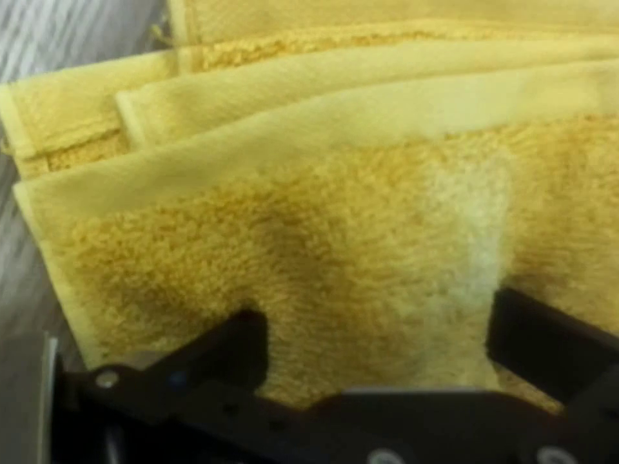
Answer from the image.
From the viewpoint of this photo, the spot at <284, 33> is 4.9 inches away.
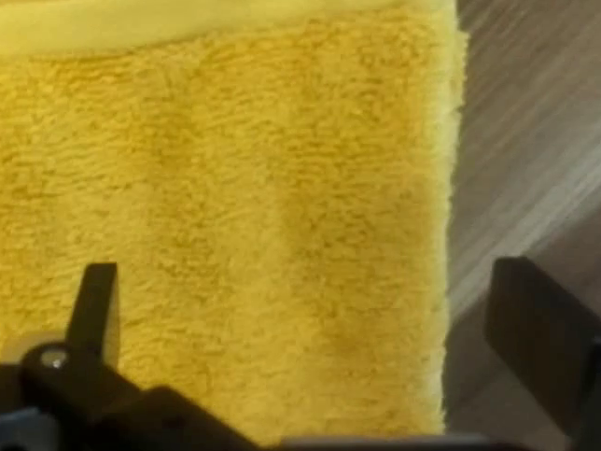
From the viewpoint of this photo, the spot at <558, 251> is 8.7 inches away.
